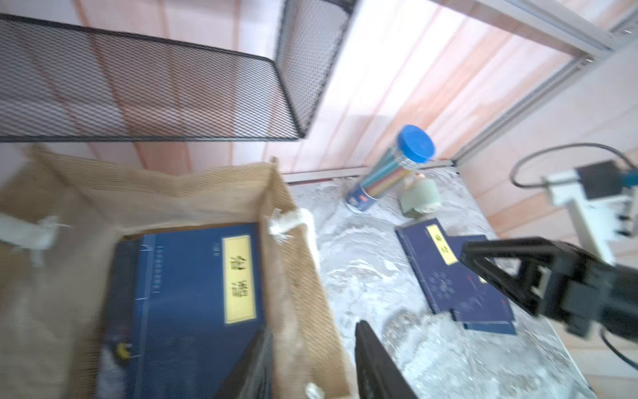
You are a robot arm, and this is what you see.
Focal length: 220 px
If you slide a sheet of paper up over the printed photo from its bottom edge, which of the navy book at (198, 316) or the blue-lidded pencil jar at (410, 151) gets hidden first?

The navy book

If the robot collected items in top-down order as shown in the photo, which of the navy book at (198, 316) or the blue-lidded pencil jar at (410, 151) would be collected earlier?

The blue-lidded pencil jar

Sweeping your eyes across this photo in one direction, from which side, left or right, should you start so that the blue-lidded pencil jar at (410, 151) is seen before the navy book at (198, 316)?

Right

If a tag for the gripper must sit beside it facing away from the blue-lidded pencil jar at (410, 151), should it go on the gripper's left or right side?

Left

